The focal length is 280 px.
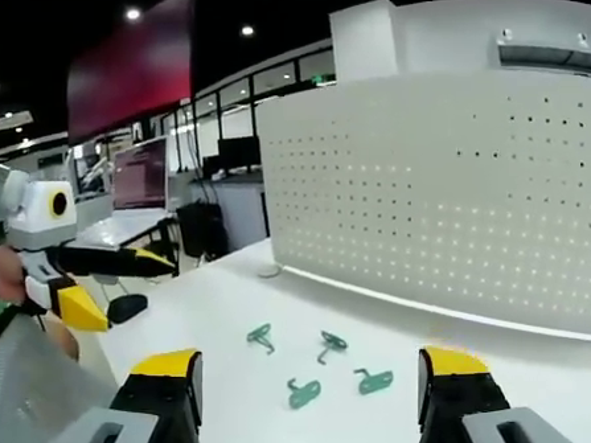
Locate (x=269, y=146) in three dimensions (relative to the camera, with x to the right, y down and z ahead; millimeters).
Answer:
(-55, -156, 563)

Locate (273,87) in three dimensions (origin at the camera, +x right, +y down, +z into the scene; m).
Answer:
(-0.390, -2.200, 4.235)

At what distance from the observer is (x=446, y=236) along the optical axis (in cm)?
36.7

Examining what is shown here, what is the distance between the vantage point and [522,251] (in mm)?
288

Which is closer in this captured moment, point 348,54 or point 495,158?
point 495,158

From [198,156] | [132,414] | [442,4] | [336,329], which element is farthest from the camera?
[198,156]

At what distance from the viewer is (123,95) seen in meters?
0.641

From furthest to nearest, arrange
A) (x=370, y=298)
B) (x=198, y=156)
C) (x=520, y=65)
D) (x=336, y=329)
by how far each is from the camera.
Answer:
(x=198, y=156) → (x=520, y=65) → (x=370, y=298) → (x=336, y=329)

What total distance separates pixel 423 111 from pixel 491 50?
2.612 meters

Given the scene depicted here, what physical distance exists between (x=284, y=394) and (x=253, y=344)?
114mm

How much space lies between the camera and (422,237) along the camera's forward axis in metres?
0.394

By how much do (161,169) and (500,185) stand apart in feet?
2.750

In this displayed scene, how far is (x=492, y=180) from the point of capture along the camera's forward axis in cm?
30.0

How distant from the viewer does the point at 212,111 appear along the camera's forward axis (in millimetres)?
5234

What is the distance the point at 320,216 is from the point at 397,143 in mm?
203

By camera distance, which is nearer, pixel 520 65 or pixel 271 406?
pixel 271 406

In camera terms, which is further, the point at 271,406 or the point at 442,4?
the point at 442,4

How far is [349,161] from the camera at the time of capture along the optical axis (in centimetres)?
44.7

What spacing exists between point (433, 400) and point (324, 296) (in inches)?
17.74

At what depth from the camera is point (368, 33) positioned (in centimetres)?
229.0

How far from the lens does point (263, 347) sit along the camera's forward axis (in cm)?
38.2

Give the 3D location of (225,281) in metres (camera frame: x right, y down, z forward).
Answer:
(-0.158, 0.133, 0.606)

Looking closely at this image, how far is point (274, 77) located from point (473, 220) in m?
4.549
